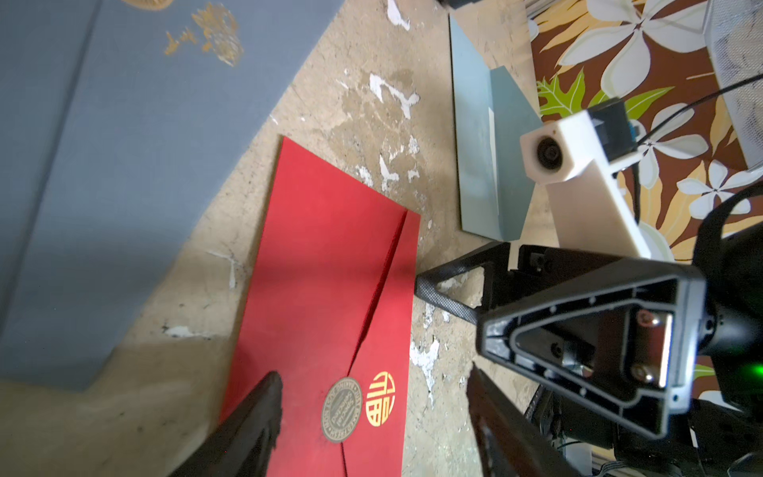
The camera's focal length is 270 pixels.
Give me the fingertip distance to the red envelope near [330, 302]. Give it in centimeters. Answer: 4.9 centimeters
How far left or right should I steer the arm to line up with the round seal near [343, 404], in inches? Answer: 0.7 inches left
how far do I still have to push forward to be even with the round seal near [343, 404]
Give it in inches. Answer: 0.8 inches
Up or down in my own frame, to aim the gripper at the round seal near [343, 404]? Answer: down
